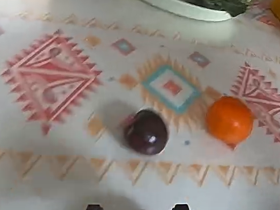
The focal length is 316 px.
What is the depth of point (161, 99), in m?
0.233
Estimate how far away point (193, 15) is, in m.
0.323
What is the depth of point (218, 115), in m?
0.208
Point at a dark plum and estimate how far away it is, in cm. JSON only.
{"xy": [146, 132], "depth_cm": 18.0}
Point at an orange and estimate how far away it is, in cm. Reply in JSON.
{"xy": [228, 119], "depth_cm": 20.5}
